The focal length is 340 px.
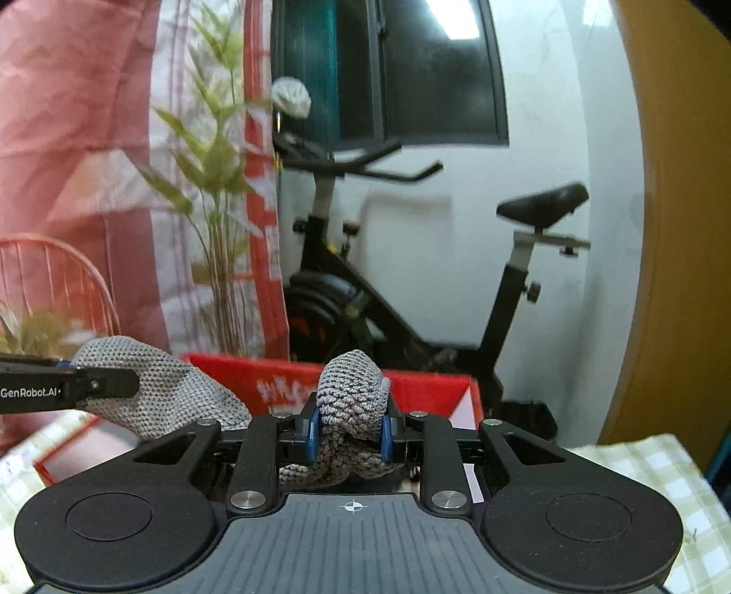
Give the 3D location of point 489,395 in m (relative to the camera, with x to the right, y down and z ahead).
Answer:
(0.402, 0.222, 0.916)

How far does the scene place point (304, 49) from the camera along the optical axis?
126.7cm

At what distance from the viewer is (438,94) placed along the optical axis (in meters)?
1.061

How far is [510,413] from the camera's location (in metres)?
1.084

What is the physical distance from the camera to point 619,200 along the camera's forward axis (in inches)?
23.07

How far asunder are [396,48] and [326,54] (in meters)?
0.369

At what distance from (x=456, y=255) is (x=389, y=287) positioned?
276mm

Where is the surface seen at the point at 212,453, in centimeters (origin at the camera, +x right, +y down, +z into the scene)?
(-3.5, 3.4, 7.7)

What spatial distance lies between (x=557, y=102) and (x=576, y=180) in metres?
0.268

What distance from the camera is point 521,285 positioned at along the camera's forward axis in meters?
0.764

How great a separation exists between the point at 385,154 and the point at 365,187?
552 mm

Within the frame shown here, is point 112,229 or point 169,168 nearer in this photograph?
point 112,229

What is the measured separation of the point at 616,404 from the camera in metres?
0.468

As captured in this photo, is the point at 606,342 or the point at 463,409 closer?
the point at 463,409

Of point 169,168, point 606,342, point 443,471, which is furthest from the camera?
point 606,342

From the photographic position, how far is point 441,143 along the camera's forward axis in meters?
1.068

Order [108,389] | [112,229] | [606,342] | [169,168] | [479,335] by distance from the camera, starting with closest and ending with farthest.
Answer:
[108,389]
[112,229]
[169,168]
[606,342]
[479,335]

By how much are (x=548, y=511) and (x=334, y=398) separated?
3.24 inches

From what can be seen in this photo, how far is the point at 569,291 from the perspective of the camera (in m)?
0.947

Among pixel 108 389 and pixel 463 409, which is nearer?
pixel 108 389

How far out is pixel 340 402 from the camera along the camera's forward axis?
0.383 ft

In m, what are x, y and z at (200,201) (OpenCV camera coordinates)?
(-0.336, -0.264, 0.682)

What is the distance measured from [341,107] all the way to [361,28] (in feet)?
1.377
